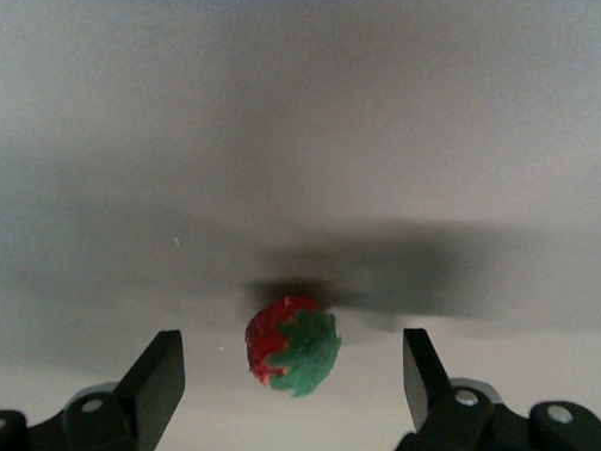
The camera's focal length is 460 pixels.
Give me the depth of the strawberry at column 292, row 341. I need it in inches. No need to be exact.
6 inches

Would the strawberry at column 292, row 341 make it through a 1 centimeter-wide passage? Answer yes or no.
no

